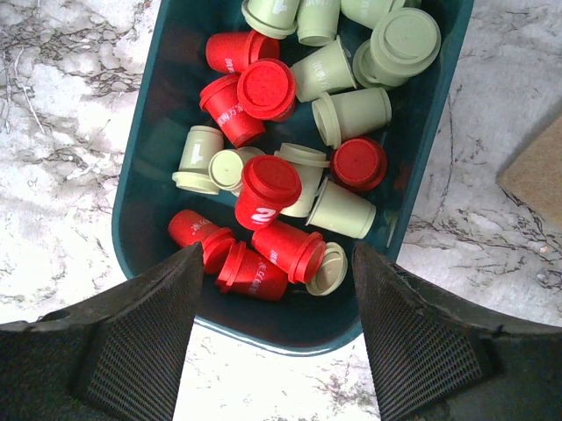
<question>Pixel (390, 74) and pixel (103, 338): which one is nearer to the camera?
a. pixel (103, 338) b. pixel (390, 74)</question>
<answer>a</answer>
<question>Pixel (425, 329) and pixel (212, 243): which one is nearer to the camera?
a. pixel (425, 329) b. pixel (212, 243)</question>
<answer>a</answer>
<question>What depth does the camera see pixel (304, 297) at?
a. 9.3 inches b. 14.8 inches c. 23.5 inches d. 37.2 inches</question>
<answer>a</answer>
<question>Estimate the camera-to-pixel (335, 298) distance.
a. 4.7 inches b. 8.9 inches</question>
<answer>b</answer>
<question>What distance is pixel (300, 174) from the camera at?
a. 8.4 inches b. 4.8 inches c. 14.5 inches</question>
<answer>a</answer>
